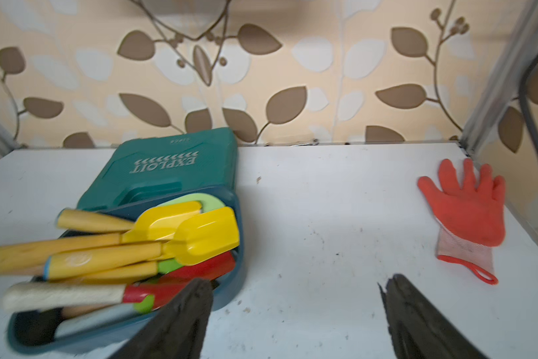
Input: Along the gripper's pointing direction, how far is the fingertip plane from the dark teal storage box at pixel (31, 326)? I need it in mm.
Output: about 81 millimetres
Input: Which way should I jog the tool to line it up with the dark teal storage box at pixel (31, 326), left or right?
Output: left
